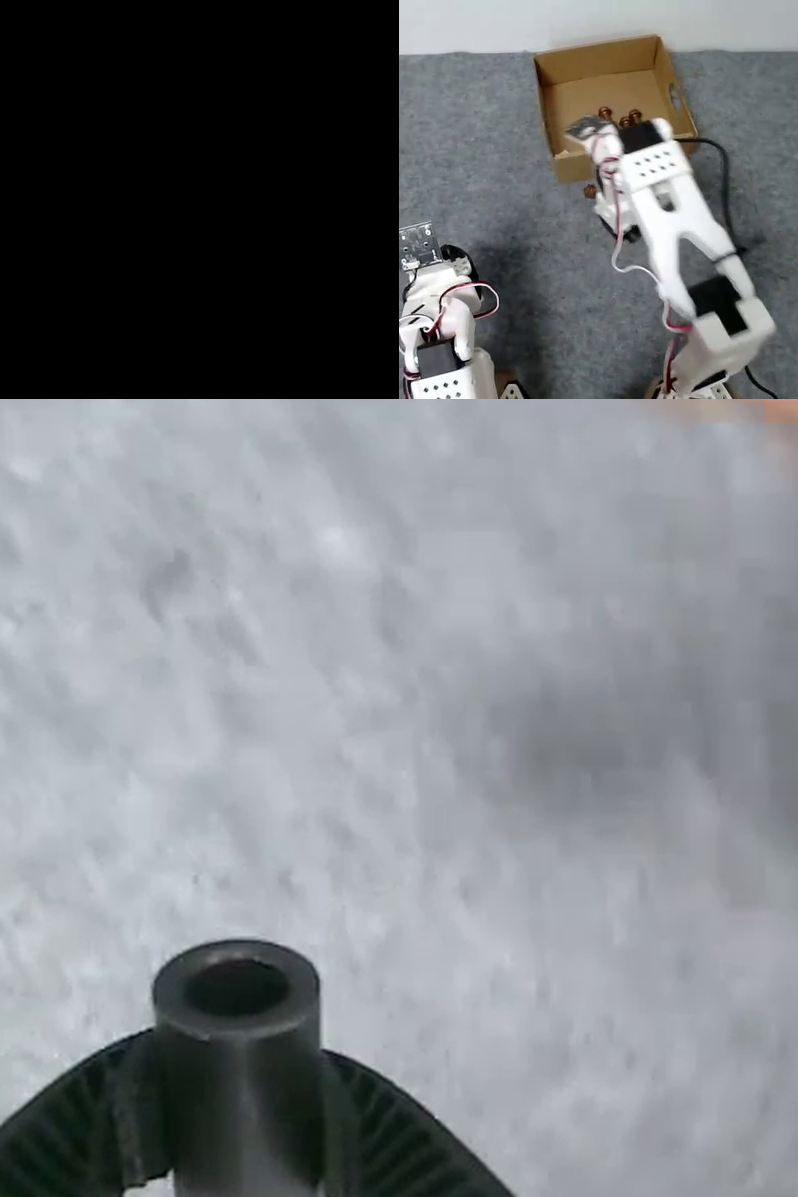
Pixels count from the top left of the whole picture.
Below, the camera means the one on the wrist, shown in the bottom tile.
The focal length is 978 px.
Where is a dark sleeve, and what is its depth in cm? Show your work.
Location: (240, 1128)
Edge pixels: (167, 1106), (320, 1093)
Apparent span = sqrt((320 - 167)^2 + (1106 - 1093)^2) = 154 px
True span: about 1.9 cm
Depth = focal length * true span / apparent span = 978 * 1.9 / 154 = 12.1 cm
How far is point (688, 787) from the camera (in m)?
0.18
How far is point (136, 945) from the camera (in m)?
0.20
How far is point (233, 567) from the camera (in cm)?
16.6
